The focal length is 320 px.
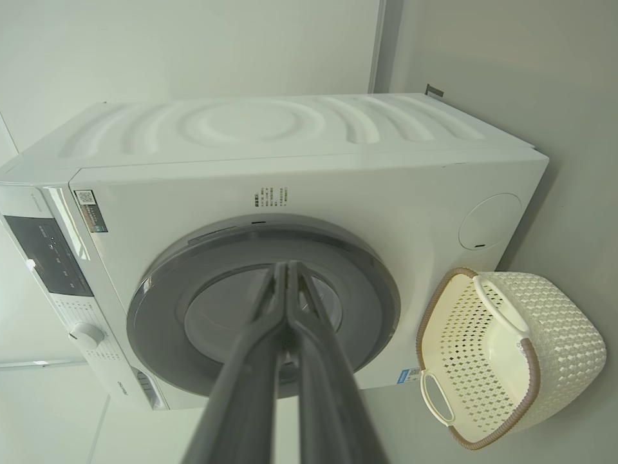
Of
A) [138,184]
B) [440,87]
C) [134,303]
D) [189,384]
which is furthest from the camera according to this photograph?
[440,87]

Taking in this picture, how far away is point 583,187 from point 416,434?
0.92 metres

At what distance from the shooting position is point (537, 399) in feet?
1.34

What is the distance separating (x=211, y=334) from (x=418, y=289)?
1.262 ft

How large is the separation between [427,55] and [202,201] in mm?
763

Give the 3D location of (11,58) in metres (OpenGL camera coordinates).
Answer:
(-0.785, 0.457, -0.773)

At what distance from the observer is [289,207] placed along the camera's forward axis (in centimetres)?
44.4

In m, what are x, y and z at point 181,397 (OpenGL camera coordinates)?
(-0.272, -0.356, -0.671)

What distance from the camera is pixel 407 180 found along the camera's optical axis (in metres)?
0.45

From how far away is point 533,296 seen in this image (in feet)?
1.58

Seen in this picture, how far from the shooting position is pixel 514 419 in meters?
0.43

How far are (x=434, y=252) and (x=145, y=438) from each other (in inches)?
51.91

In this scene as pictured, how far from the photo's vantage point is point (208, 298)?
0.51 meters

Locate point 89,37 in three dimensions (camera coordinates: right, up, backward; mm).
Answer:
(-571, 509, -786)

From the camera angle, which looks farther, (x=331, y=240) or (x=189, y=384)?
(x=189, y=384)

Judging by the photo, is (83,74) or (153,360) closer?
(153,360)

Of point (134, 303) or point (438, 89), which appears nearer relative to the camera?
point (134, 303)

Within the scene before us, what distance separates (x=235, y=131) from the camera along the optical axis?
509 mm

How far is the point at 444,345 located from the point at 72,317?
0.70 m

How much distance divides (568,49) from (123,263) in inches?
28.38

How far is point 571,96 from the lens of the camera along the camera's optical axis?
0.47 metres

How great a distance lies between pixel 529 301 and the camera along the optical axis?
470mm

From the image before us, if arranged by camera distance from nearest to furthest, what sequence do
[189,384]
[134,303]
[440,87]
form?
[134,303], [189,384], [440,87]
